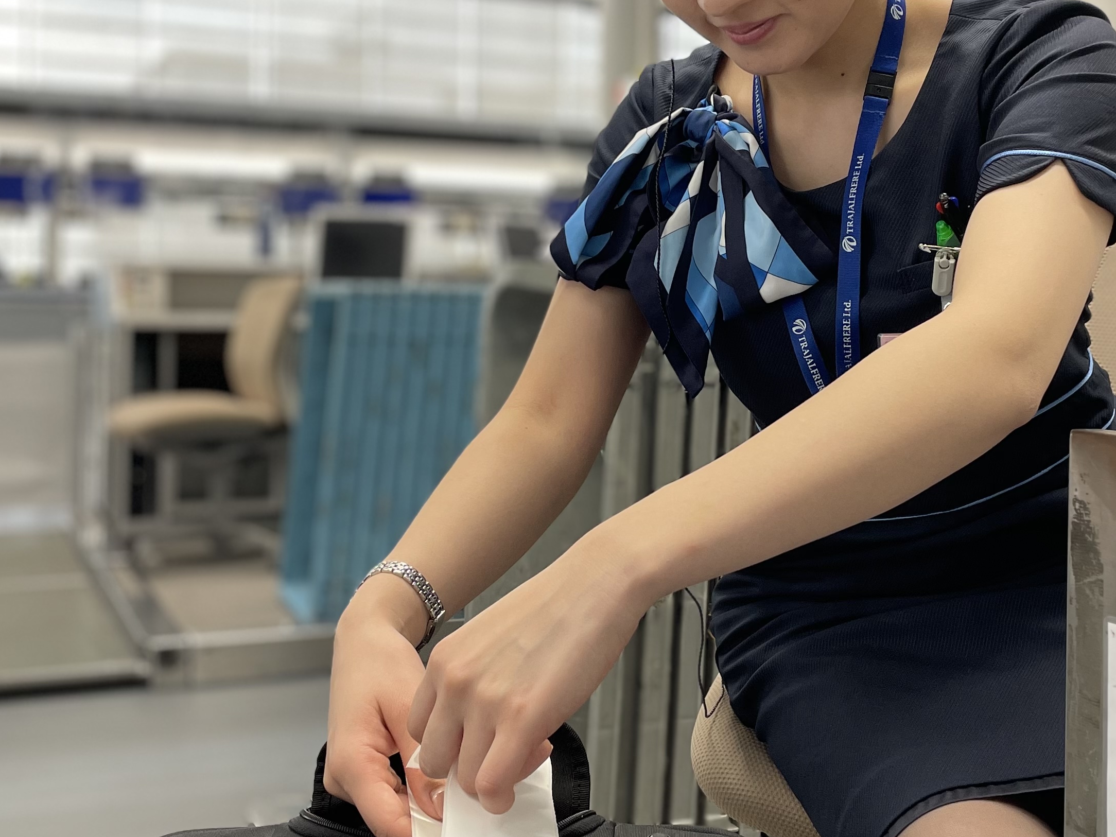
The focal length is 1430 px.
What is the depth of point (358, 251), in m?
5.434
